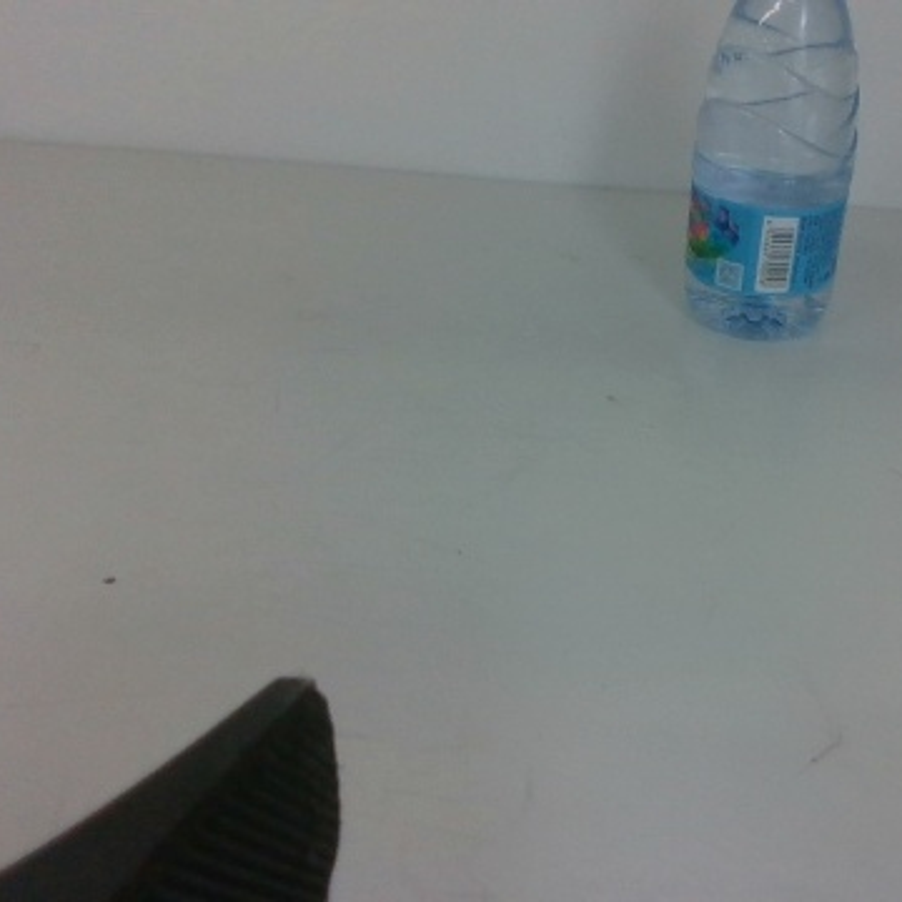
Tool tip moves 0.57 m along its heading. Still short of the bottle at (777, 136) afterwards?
no
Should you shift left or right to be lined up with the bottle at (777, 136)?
My answer: right.
